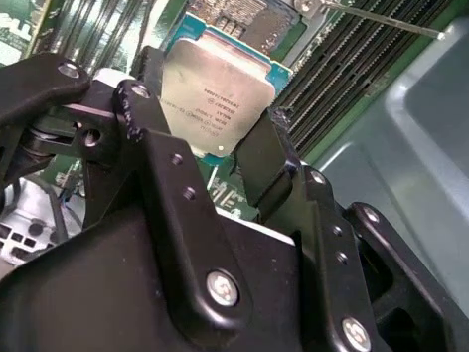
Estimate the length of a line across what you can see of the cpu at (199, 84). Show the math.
Physical span: about 4.3 cm
Edges: (163, 61), (257, 121)
Span in pixels = sqrt((257 - 163)^2 + (121 - 61)^2) = 112 px
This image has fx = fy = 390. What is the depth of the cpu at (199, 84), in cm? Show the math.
Depth = focal length * physical span / span in pixels = 390 * 4.3 / 112 = 15.0 cm
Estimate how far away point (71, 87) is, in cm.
9.8
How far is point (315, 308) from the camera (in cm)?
7.1
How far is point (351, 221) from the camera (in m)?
0.11
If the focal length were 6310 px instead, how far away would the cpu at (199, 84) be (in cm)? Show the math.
Depth = focal length * physical span / span in pixels = 6310 * 4.3 / 112 = 242.3 cm
